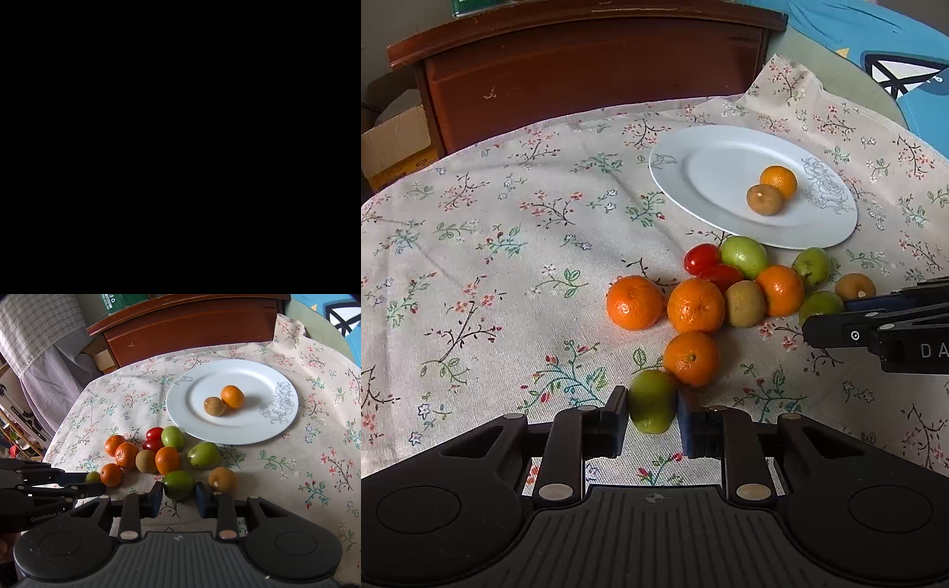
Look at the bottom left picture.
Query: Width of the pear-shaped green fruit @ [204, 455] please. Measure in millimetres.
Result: 34
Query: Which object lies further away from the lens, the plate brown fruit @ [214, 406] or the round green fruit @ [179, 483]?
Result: plate brown fruit
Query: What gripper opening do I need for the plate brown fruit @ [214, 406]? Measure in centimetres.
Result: 3.0
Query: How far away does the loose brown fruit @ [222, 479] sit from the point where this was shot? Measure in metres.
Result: 0.145
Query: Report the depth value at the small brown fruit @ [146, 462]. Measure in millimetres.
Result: 184
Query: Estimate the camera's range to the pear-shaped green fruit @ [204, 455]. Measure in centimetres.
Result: 16.9
